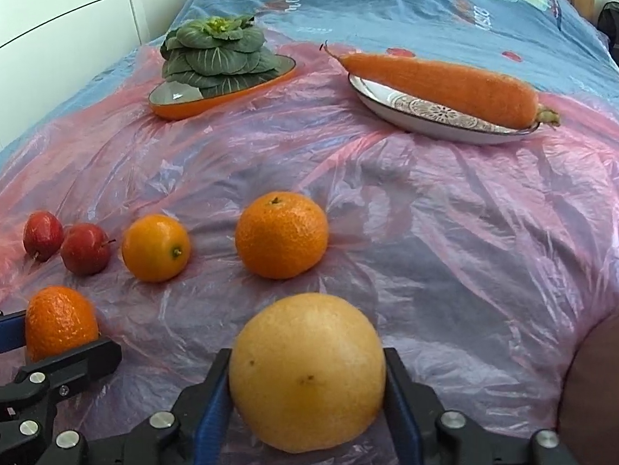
Input: the yellow fruit located at (308,364), width
[cm]
Output: 4.7 cm
Input: Given the red fruit located at (43,231) and the carrot, return the one farther from the camera.
Output: the carrot
Input: For this image, determine the depth of the yellow fruit located at (308,364). [cm]
Output: 8.7 cm
